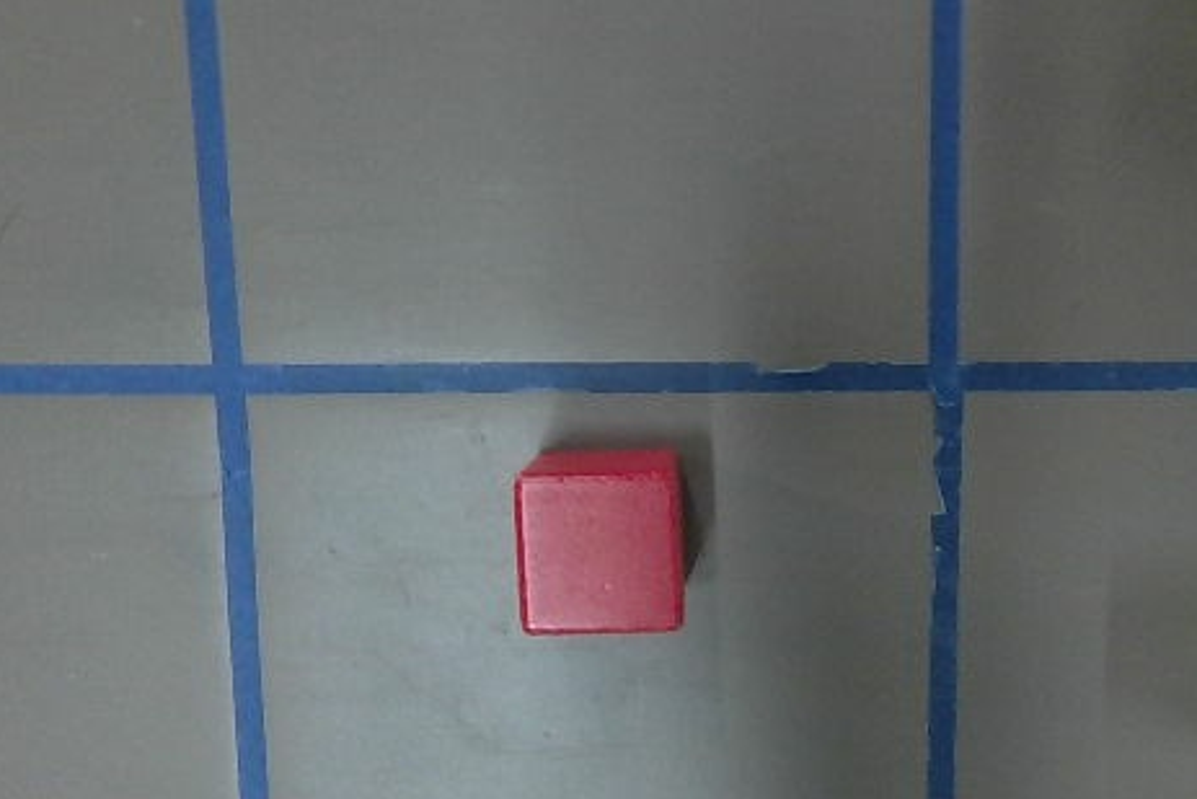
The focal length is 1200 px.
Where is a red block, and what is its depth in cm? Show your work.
Location: (598, 510)
Endpoints: (518, 541), (681, 541)
Apparent span = 681 − 518 = 163 px
Real span ≈ 4.8 cm
Distance from the camera = focal length × real span / apparent span = 1200 × 4.8 / 163 = 35.3 cm
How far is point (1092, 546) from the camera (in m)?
0.412
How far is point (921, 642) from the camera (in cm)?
41.7
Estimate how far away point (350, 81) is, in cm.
38.9
